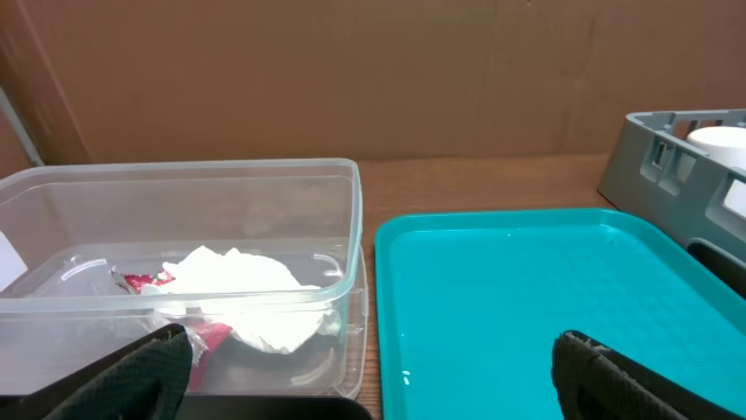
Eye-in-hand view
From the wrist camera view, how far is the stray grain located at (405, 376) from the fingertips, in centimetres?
Around 19.7 centimetres.
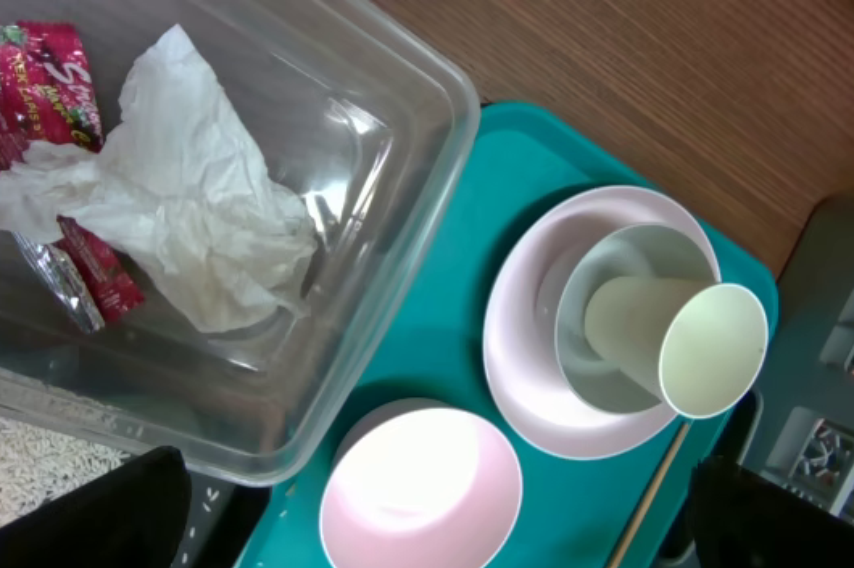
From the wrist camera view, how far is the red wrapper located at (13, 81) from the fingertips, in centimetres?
Around 24.7 centimetres.
